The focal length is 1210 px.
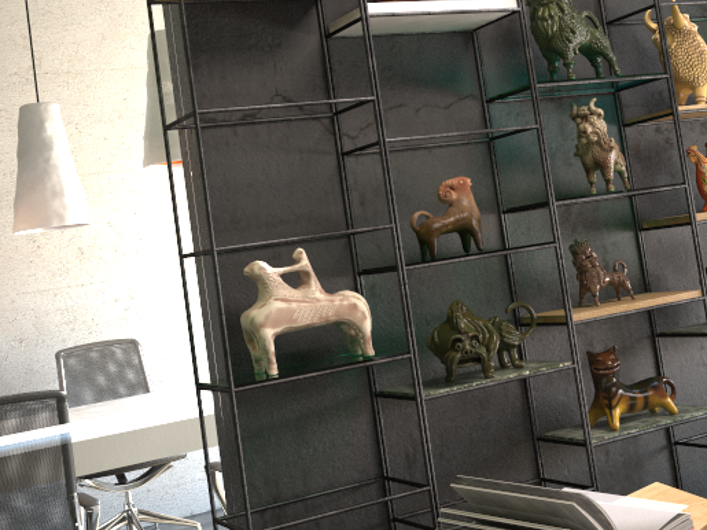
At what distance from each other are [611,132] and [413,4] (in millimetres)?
921

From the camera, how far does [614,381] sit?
3.52 metres

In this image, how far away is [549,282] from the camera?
3.67 m

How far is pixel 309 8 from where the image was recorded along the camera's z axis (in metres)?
3.39

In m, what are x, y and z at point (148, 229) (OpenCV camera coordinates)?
(-0.53, -0.09, 3.23)

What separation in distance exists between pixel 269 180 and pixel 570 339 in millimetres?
937

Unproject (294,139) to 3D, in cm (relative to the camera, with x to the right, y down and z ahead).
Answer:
(-16, -35, 335)

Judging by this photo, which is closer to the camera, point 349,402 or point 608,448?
point 349,402

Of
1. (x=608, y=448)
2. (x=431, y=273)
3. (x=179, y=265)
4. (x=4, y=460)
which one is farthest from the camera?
(x=608, y=448)

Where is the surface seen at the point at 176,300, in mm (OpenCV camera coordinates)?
(-463, 88, 3255)

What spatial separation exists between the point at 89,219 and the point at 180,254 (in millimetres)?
247

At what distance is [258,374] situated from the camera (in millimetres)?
3168

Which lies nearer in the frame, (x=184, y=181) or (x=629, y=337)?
(x=184, y=181)

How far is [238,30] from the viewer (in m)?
3.29

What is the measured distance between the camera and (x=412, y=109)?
351cm

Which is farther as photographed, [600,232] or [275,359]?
[600,232]

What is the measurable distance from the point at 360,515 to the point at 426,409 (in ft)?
1.11

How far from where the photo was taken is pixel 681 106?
11.8 ft

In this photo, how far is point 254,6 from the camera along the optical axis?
3317 millimetres

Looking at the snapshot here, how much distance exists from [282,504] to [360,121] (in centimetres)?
106

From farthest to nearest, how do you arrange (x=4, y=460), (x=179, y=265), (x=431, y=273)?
(x=431, y=273) → (x=179, y=265) → (x=4, y=460)

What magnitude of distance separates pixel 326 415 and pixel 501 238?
29.6 inches

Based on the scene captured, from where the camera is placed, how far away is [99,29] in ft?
10.5
